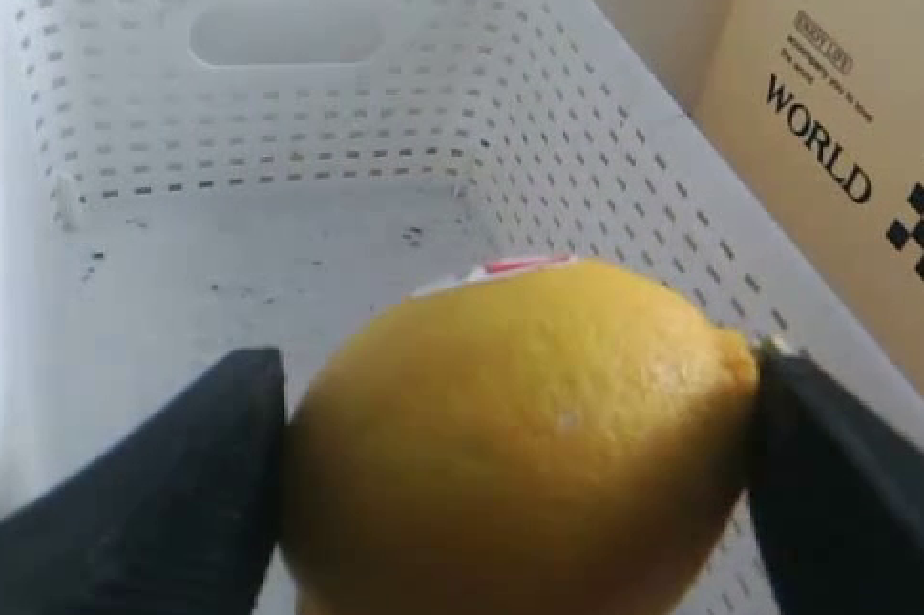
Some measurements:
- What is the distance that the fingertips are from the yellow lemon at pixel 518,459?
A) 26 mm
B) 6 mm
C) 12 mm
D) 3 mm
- A
